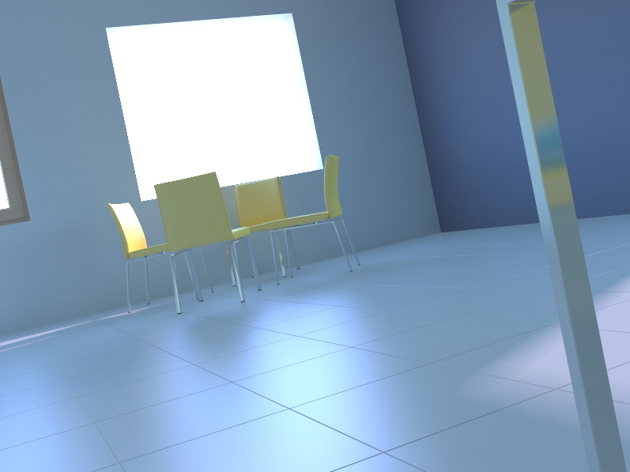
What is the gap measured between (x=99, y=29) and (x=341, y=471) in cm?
457

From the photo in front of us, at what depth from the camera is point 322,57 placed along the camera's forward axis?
5650 millimetres

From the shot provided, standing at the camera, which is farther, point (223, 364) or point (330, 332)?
point (330, 332)

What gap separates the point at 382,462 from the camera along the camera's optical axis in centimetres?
105

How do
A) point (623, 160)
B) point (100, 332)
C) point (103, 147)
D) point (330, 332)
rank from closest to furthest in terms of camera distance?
point (330, 332)
point (100, 332)
point (623, 160)
point (103, 147)

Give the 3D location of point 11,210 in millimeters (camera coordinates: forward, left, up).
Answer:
(4679, 2055, 171)

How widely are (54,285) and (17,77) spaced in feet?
4.70

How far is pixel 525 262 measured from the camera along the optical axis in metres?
3.01

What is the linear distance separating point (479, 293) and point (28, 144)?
348 centimetres

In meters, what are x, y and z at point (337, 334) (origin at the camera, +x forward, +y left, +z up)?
(2.18, -0.07, -0.31)

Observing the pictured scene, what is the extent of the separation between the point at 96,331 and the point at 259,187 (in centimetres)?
186

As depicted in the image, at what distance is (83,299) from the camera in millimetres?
4792

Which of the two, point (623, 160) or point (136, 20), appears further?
point (136, 20)

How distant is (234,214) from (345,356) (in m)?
3.53

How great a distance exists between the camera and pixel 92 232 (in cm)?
484

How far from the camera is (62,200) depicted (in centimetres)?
477

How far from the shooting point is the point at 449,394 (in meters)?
1.33

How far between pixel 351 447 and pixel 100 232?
4050 mm

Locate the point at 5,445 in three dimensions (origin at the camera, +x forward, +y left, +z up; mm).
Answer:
(1605, 715, -485)

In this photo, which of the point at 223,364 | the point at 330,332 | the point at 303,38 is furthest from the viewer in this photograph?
the point at 303,38

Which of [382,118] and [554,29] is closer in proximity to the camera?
[554,29]

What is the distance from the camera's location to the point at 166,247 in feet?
14.1

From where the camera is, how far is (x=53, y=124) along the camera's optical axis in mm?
4768
